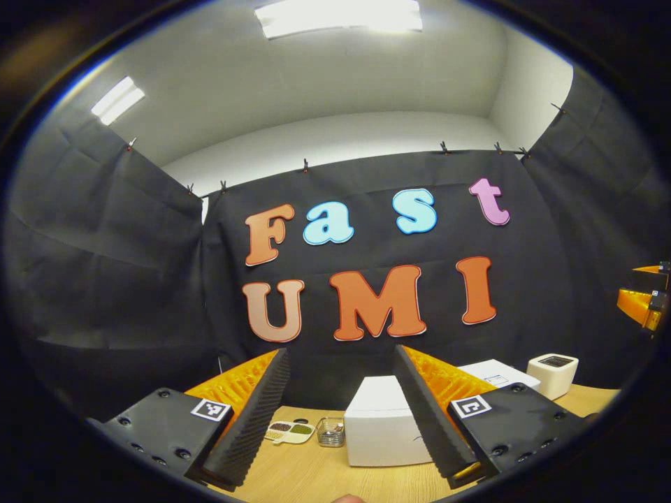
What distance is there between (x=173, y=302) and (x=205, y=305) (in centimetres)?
20.8

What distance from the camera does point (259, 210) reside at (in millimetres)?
1119

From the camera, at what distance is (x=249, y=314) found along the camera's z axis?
903 millimetres

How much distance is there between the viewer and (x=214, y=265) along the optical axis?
3.432 ft

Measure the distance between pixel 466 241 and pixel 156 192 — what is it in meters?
1.483

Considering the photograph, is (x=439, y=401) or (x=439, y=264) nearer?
(x=439, y=401)

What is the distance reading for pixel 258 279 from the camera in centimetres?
95.5

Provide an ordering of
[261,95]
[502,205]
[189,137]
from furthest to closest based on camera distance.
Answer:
1. [189,137]
2. [261,95]
3. [502,205]

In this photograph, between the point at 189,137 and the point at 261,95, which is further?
the point at 189,137

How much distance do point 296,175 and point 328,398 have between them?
50.15 inches

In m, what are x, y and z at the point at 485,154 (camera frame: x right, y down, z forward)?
(0.861, -0.641, 0.955)

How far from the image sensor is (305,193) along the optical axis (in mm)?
1097

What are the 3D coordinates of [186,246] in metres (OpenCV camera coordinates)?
(-0.782, -0.030, 0.990)

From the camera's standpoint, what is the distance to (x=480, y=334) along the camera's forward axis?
67.6cm

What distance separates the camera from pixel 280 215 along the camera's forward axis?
1.068 meters

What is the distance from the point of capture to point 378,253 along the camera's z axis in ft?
2.856

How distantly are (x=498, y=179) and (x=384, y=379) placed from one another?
3.799ft

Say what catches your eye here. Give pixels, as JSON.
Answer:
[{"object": "white microwave oven", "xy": [381, 423]}, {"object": "small wire basket", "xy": [329, 432]}, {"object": "white boxy appliance", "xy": [553, 372]}, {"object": "divided white dish", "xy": [289, 432]}]
